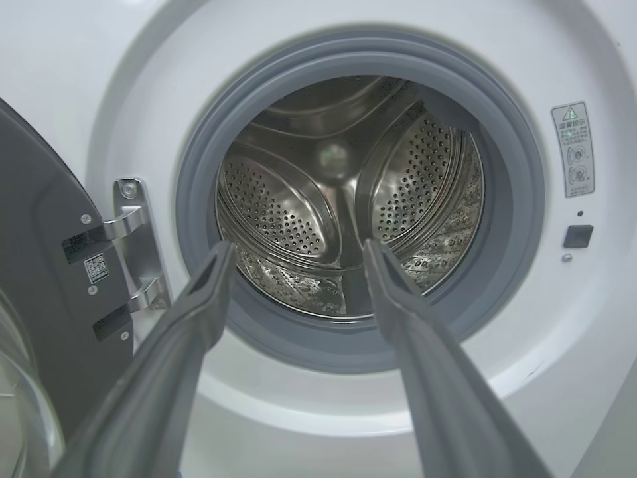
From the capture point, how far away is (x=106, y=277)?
0.871ft

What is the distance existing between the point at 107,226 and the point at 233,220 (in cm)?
43.5

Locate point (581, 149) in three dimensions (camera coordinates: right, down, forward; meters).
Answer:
(0.222, -0.075, 0.276)

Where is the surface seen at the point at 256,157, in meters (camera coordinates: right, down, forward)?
(-0.128, -0.167, 0.664)

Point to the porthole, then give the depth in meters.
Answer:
(361,199), 0.699 meters

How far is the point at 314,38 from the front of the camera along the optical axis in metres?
0.244

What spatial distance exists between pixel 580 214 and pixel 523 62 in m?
0.150

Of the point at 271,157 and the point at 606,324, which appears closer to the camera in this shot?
the point at 606,324

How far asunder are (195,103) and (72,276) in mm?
166

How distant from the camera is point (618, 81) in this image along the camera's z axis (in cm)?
24.1

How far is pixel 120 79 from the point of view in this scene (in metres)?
0.243

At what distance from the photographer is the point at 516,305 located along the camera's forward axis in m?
0.346

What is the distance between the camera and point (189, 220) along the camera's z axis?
307 millimetres

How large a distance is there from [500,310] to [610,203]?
0.140 metres

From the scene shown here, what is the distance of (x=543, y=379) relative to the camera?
1.185 feet

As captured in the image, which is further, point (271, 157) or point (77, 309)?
point (271, 157)

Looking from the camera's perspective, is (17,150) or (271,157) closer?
(17,150)

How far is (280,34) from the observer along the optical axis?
0.241 metres
